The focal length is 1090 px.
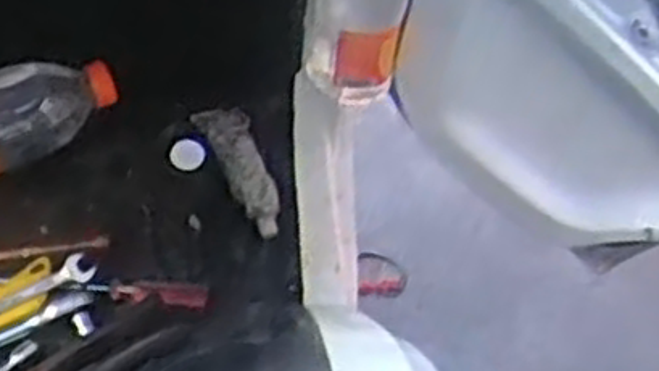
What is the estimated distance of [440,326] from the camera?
4.991 feet

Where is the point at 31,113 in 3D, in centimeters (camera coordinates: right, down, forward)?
(-25.3, -6.2, 90.6)

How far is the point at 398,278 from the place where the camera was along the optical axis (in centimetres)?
155.1

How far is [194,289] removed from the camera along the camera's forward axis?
875mm

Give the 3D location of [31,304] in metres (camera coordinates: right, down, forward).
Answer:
(-0.239, 0.095, 0.849)

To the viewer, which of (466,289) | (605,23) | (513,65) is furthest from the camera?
(466,289)

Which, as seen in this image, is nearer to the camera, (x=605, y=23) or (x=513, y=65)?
(x=605, y=23)

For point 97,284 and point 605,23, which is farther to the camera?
point 97,284

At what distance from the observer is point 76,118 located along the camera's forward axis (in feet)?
3.017

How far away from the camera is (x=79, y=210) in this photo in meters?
0.899

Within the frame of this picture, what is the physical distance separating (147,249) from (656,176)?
38.9cm

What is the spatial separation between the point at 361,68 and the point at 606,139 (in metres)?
0.202

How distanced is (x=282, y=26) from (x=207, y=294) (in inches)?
10.40

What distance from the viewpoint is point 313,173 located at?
1.020 metres

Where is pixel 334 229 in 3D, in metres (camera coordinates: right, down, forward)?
(0.003, 0.041, 1.016)

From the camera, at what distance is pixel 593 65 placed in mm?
765

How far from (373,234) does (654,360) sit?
15.99 inches

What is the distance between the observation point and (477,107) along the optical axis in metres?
0.886

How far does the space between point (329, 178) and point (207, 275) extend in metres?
0.185

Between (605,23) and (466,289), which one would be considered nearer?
(605,23)

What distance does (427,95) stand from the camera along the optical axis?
915 mm

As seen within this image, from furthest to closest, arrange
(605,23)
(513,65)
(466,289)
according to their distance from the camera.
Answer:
(466,289), (513,65), (605,23)

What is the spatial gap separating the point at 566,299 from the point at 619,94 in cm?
83.0
